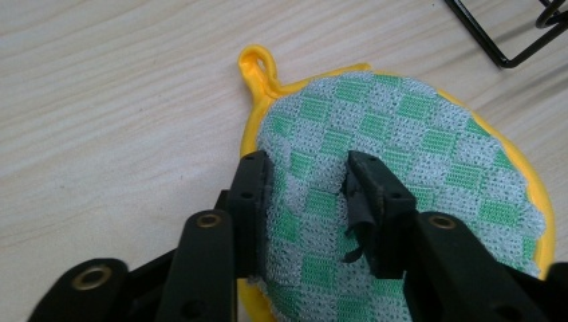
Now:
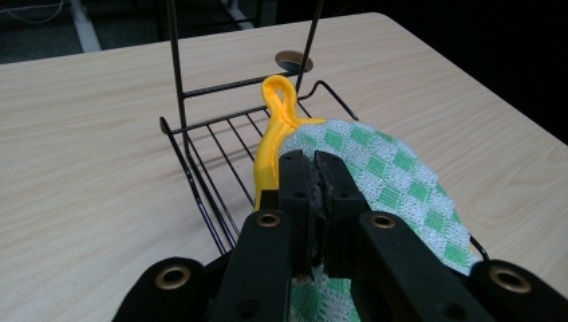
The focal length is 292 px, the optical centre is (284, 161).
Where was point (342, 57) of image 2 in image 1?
out of view
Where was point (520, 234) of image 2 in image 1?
out of view
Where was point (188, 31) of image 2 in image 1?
out of view
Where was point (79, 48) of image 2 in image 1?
out of view
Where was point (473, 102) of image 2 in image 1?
out of view
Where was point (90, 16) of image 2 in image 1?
out of view
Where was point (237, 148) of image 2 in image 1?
out of view
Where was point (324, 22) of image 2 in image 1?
out of view
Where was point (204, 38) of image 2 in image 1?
out of view
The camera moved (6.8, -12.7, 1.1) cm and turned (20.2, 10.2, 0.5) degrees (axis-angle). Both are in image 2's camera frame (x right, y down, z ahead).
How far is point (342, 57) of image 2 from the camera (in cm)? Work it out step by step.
In image 1: out of view, so can't triangulate
Depth by eye ≈ 40.0 cm
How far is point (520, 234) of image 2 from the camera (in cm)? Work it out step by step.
In image 1: out of view, so can't triangulate
Depth by eye ≈ 26.6 cm
